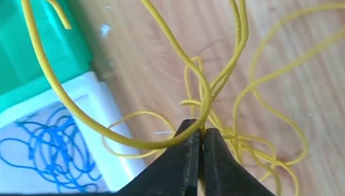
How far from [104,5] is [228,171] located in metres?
0.23

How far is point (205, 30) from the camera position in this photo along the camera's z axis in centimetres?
24.0

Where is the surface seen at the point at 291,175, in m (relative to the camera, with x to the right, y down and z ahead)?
(0.076, 0.049, 0.237)

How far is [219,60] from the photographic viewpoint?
242 millimetres

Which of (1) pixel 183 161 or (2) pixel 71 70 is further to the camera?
(2) pixel 71 70

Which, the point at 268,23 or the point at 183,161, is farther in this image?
the point at 268,23

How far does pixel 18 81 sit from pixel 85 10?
0.528ft

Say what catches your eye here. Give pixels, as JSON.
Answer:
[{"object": "yellow cable", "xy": [205, 102]}]

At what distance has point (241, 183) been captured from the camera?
0.293ft

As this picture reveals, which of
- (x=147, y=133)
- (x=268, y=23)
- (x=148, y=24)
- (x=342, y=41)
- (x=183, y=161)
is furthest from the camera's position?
(x=147, y=133)

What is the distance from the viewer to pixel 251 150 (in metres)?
0.24

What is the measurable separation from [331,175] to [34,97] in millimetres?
213

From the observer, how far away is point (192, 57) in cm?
25.6

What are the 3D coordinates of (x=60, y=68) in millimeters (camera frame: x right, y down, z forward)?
(-83, -22, 292)

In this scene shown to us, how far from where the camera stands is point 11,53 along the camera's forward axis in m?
0.43

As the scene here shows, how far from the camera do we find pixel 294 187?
9.38 inches

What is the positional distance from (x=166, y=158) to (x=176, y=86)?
0.17 metres

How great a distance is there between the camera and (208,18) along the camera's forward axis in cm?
23.6
